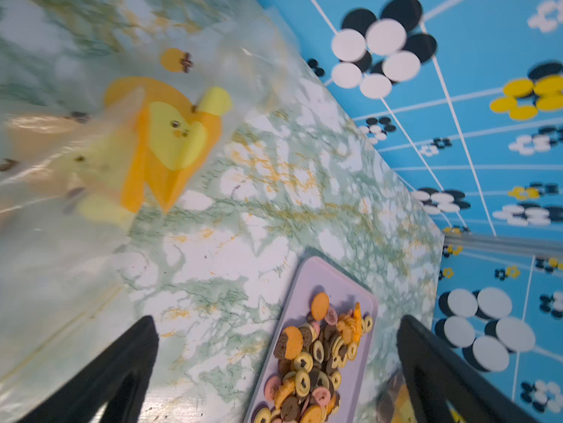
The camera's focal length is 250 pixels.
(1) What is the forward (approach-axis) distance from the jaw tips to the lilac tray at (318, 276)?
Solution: Looks like 10.9 inches.
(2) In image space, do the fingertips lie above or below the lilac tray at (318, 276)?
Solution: In the image, the fingertips are below the lilac tray at (318, 276).
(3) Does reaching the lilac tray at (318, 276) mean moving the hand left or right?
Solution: right
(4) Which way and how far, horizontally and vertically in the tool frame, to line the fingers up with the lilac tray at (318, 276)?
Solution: It's 3.4 inches right and 10.0 inches down in the gripper's frame.
